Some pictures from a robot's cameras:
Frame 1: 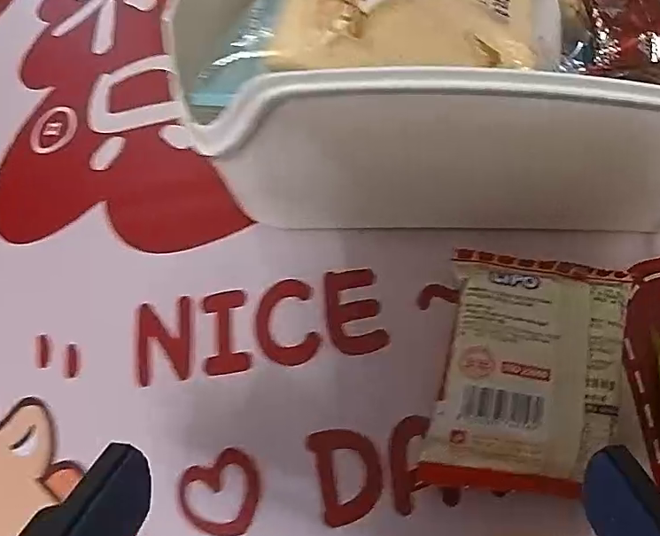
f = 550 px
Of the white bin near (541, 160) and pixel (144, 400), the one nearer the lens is the white bin near (541, 160).
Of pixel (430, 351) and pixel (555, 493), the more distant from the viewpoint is pixel (430, 351).
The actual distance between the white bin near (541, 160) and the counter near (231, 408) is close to 0.127 m.
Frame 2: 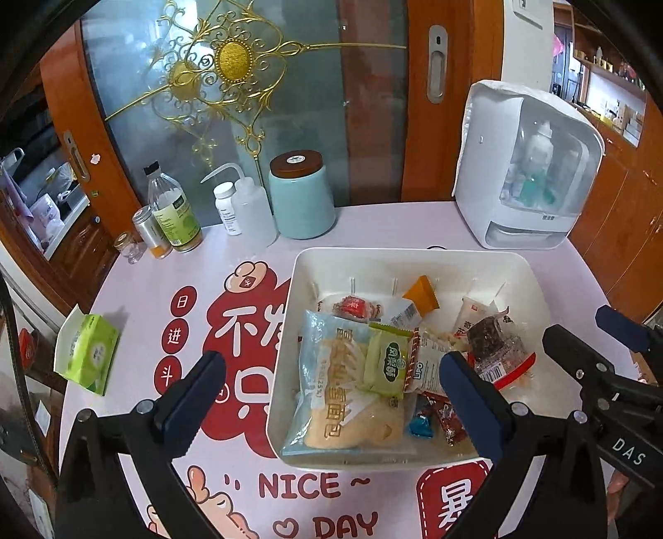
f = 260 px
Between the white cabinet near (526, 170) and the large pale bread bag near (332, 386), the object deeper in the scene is the white cabinet.
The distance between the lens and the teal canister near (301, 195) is 0.377 m.
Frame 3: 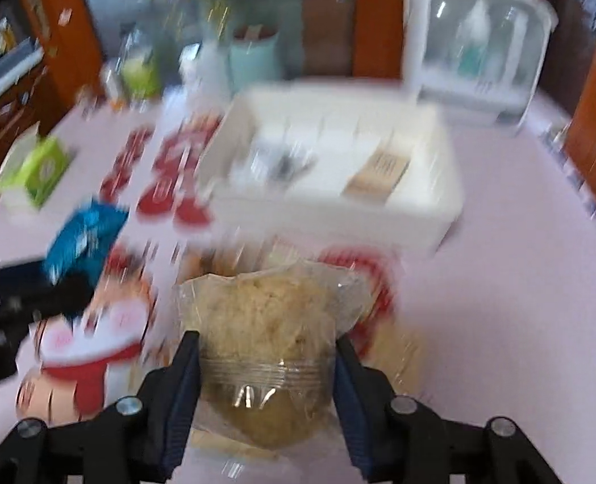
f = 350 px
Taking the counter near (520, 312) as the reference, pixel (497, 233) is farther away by 0.077 m.
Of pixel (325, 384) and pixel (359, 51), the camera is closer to pixel (325, 384).
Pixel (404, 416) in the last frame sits 0.070 m from the camera.
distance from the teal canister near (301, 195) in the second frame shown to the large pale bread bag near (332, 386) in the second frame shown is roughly 0.285 m
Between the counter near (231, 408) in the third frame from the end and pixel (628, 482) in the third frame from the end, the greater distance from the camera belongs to the counter near (231, 408) in the third frame from the end.
